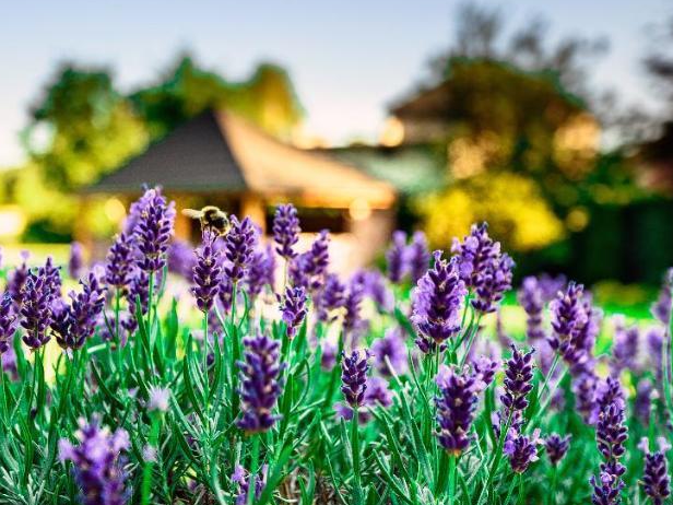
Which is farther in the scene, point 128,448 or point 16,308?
point 16,308

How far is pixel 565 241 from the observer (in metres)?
21.6

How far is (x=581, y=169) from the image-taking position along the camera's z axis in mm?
23518

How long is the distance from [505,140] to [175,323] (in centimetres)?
2206

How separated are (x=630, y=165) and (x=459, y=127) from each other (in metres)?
6.11

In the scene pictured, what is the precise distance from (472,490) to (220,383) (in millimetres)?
570

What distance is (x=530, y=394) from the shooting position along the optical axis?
1889mm

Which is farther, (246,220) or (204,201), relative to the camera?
(204,201)

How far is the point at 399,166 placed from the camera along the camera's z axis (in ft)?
99.7

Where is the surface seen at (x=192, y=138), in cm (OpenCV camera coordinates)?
(-447, -355, 2559)

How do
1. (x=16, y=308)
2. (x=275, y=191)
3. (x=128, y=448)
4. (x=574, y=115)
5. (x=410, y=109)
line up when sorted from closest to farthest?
1. (x=128, y=448)
2. (x=16, y=308)
3. (x=275, y=191)
4. (x=574, y=115)
5. (x=410, y=109)

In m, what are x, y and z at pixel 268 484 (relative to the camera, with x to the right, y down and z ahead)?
(-0.12, 0.40, 1.44)

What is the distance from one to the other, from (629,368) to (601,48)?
25.8 m

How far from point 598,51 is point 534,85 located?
409 cm

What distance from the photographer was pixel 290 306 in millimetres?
1753

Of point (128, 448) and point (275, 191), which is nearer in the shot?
point (128, 448)

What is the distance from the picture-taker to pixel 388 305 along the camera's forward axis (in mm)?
2971

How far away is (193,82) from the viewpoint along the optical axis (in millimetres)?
47866

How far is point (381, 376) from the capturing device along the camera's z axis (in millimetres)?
2405

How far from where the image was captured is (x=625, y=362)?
3020 millimetres

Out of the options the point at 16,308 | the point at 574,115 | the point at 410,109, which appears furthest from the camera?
the point at 410,109

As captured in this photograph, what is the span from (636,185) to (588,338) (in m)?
22.8

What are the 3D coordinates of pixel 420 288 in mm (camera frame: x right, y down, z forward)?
(166, 71, 1675)
